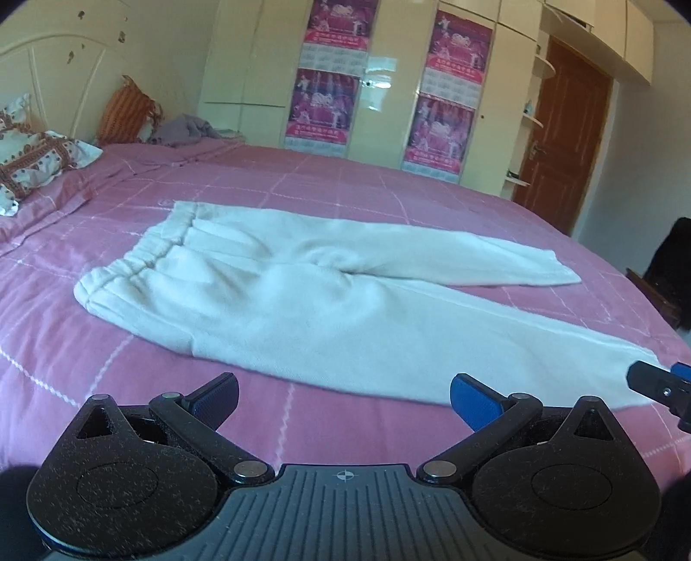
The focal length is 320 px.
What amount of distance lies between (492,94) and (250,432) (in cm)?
224.7

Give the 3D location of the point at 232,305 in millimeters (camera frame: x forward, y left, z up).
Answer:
(279, 99, -5)

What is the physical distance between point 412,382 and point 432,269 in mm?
223

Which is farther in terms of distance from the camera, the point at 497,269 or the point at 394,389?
the point at 497,269

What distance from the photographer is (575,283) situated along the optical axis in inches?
22.71

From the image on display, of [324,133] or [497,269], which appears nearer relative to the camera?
[497,269]

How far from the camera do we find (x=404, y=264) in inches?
16.51

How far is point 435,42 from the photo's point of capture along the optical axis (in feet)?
4.780

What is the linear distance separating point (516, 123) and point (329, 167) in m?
1.547

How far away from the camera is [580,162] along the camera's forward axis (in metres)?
2.210

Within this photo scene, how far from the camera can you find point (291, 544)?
4.2cm

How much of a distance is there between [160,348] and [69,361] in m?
0.082

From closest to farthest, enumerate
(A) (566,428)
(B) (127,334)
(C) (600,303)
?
1. (A) (566,428)
2. (B) (127,334)
3. (C) (600,303)

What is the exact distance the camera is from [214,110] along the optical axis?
1666 mm

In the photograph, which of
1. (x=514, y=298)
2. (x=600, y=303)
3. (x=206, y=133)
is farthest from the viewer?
(x=206, y=133)

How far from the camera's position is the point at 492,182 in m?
1.952

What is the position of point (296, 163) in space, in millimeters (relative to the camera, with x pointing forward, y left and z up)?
(1044, 162, 470)

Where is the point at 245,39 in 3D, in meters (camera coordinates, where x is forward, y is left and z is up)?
(1.417, 0.589, 1.565)

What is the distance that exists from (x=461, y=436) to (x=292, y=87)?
6.587 ft

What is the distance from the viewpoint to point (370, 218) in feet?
2.015

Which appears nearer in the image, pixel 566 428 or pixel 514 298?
pixel 566 428

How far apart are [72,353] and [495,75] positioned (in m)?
2.334

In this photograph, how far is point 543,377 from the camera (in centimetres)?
27.1
